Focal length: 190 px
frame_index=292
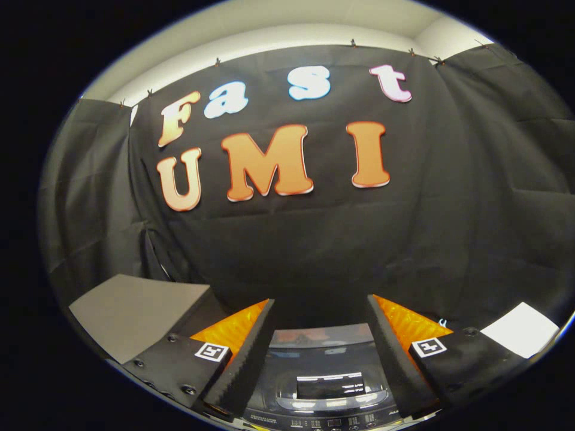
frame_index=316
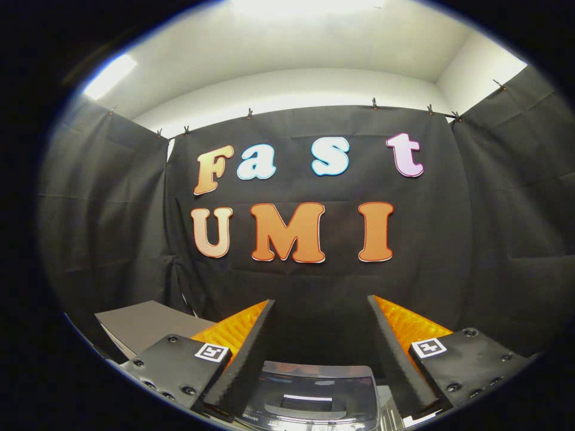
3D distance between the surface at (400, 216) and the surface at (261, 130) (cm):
97.1
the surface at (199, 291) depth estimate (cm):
108.3
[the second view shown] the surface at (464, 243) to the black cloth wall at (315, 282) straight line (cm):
81.6
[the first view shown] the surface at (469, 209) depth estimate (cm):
62.6
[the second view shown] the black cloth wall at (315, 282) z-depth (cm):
86.9
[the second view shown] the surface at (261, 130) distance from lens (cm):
107.4
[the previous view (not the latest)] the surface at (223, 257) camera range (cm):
88.9
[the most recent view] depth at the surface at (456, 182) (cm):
72.5
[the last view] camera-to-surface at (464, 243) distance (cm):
66.1
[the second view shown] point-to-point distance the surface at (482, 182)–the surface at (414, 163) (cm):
43.2
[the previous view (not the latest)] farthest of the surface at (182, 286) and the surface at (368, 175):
surface at (368, 175)
